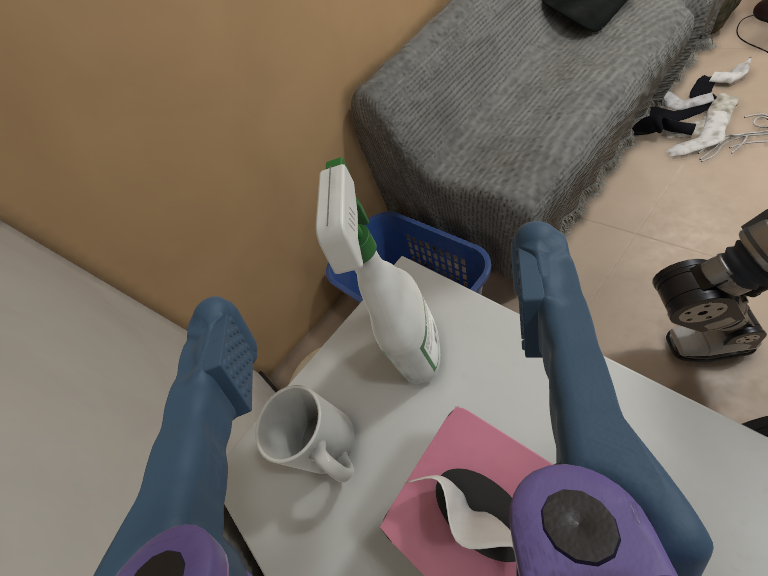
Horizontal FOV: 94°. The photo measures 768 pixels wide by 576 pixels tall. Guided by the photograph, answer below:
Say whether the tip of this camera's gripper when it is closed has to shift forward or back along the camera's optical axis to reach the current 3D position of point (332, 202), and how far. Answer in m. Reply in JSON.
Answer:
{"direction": "forward", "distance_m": 0.139}

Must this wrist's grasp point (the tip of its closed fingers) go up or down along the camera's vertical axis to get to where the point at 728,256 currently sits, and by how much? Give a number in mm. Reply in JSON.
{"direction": "up", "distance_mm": 68}

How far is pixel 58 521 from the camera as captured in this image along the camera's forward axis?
29.2cm

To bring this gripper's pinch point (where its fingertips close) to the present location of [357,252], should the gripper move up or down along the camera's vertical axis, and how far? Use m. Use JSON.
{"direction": "up", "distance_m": 0.029}

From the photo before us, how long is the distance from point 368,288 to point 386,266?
2.7cm

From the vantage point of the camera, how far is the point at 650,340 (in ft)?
3.672

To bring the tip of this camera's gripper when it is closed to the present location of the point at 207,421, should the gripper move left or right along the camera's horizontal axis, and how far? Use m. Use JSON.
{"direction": "left", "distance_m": 0.042}

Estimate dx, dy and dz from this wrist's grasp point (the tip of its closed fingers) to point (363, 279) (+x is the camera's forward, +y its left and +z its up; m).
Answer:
(0.200, 0.015, 0.009)

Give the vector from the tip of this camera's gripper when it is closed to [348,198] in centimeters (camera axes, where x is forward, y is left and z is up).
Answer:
(14.9, 2.4, 7.3)

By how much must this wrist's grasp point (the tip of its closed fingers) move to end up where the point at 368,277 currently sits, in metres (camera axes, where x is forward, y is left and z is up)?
(0.196, 0.011, 0.011)

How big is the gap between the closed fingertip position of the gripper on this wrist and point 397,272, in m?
0.227

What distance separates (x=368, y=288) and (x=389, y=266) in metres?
0.030

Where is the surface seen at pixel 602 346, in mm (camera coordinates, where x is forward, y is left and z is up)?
(1157, -706, -189)

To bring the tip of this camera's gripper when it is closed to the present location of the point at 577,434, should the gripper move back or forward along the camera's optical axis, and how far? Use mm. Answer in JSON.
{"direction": "back", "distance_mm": 74}

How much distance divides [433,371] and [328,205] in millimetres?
254

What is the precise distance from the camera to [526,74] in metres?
1.360

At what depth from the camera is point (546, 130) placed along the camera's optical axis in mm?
1153

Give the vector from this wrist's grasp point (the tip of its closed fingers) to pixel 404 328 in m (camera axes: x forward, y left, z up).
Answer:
(0.225, -0.024, -0.039)

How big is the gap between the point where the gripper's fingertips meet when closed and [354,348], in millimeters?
392

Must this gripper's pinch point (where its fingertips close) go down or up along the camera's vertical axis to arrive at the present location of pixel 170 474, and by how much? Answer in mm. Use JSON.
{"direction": "down", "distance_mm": 38}
